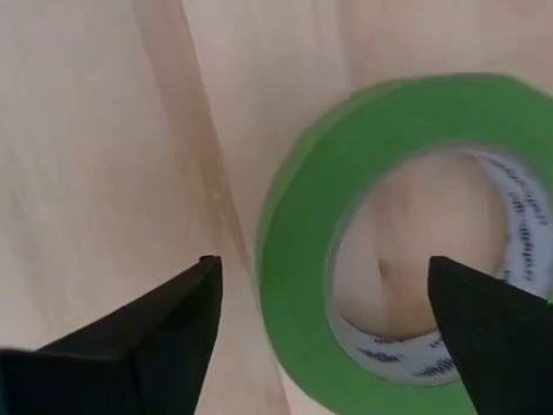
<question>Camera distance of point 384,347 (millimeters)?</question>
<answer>141</answer>
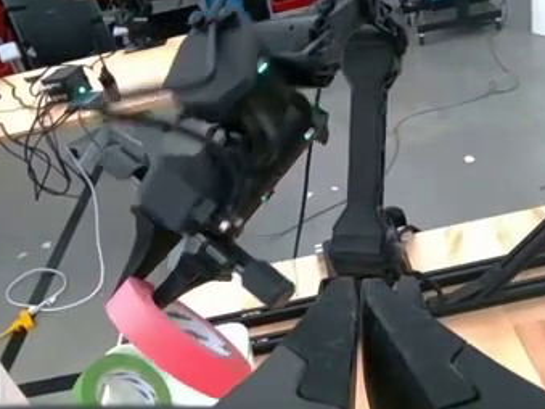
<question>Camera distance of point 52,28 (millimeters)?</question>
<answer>3221</answer>
